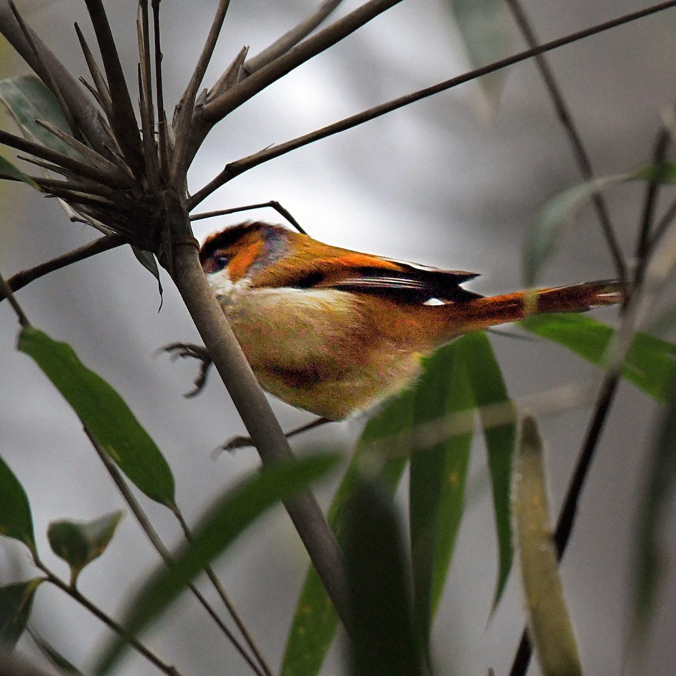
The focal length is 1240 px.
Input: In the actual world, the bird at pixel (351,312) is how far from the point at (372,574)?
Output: 12.8cm.
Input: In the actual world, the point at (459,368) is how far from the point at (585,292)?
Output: 4.0cm.
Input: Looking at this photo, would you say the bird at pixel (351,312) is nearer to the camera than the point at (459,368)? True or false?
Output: False.
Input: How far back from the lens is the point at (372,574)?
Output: 17.5cm.
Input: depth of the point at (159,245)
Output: 22.8cm.
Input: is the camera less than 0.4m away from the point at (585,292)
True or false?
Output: True.
